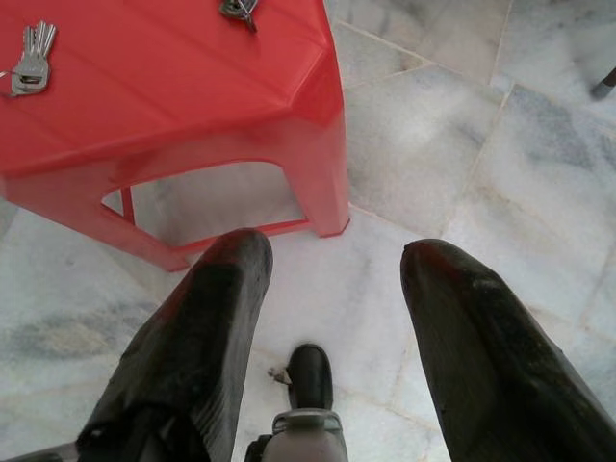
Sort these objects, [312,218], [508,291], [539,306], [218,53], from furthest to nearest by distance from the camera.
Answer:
[539,306] > [312,218] > [218,53] > [508,291]

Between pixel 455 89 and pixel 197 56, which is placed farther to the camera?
pixel 455 89

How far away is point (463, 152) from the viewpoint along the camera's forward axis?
2.261 ft

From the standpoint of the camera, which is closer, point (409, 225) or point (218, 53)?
point (218, 53)

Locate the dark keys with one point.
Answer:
[238, 11]

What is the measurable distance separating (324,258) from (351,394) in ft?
0.748

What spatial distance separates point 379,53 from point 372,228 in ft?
1.085

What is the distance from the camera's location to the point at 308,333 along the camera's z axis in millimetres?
650

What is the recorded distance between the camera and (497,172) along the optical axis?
0.683 metres

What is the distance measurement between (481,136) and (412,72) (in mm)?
172

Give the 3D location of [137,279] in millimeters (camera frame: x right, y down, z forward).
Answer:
(-292, 90, 667)

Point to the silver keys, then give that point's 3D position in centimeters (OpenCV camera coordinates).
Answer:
(33, 59), at (-17.0, -10.5, 24.0)

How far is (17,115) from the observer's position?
0.238m

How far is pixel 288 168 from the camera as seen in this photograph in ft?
0.996

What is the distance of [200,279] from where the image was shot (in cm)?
6.9

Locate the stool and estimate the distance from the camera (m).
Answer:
(173, 105), 0.236 m

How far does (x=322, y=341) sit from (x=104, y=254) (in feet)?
1.337

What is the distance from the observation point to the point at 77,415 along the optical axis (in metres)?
0.646

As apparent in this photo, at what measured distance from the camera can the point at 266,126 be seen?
23.7 centimetres

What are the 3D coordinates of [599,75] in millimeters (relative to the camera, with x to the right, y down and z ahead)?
(542, -281, 706)
